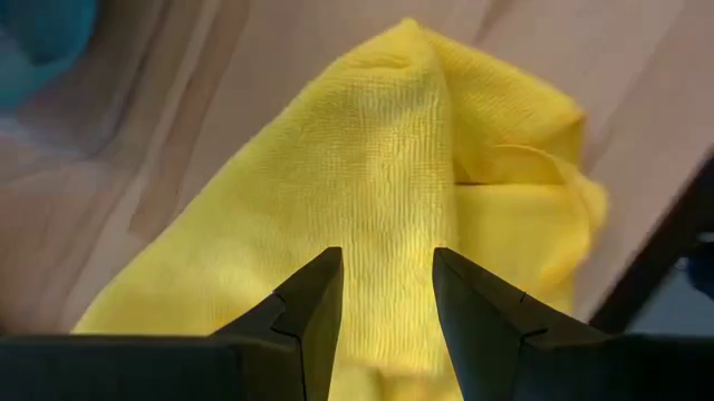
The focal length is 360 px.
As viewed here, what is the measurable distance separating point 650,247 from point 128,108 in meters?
0.266

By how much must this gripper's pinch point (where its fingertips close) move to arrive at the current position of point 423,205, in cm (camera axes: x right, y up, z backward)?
(1.5, 1.8, -3.4)

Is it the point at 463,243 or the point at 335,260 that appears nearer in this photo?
the point at 335,260

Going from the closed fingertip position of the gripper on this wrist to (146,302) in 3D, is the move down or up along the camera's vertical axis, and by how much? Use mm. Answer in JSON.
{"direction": "down", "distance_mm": 29}

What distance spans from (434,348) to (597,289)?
0.334 feet

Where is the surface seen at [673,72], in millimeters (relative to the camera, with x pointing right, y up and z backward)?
(145, 61, -165)

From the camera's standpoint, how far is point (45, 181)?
0.567 feet

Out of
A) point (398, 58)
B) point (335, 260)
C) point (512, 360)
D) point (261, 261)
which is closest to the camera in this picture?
point (512, 360)

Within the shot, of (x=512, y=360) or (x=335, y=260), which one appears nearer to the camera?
(x=512, y=360)

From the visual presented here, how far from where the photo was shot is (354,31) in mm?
160

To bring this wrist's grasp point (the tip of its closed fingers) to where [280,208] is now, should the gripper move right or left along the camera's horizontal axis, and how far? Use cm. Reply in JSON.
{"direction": "left", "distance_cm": 4.4}

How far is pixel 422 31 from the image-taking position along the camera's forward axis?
0.507ft

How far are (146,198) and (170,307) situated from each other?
0.055m

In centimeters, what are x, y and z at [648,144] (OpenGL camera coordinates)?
(14.0, 2.9, -17.3)

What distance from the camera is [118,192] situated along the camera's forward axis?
0.174 meters

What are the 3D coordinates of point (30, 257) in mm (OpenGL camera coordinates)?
(-167, -27, -181)

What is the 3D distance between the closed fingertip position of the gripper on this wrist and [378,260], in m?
0.042

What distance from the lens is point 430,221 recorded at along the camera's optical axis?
144 mm

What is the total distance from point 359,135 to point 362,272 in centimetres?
5.8

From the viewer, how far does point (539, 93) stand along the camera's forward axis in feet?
0.519

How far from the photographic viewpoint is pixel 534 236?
16.5 cm

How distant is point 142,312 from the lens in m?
0.176

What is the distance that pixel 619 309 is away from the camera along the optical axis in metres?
0.192

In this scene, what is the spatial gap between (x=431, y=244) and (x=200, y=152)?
0.115 m

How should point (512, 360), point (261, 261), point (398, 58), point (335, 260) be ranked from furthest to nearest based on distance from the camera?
point (261, 261), point (398, 58), point (335, 260), point (512, 360)

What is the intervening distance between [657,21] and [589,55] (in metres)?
0.032

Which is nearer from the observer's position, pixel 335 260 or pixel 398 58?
pixel 335 260
